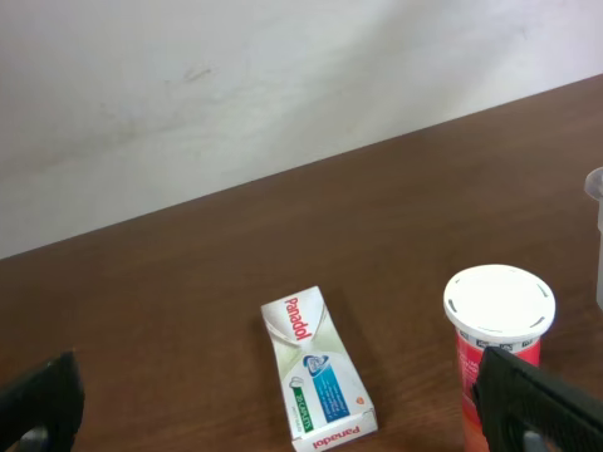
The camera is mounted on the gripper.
Input: What distance separates the surface at [466, 275] from the camera (centimeters)?
Output: 15.7 cm
Input: Camera distance of the surface at [544, 124] (centimeters)?
Output: 53.2 cm
Input: Distance from the surface at [523, 332] to the surface at [121, 167] (centimeters)?
Output: 57.9 cm
Input: Looking at this photo, what's the depth of the surface at [121, 167] (centimeters)?
Output: 59.0 cm
Input: From the camera, how far is the surface at [523, 332] (centimeters)?
Output: 13.5 cm
Input: From this vantage point, how far off is the surface at [49, 260] (centimeters)?
Output: 57.8 cm
Input: Give me the range from the camera to the surface at [224, 338]. Give it in centimeters.
Output: 35.6 cm
Input: Tell me the distance between the camera and the surface at [500, 206]. Give it in centimeters.
Output: 41.4 cm
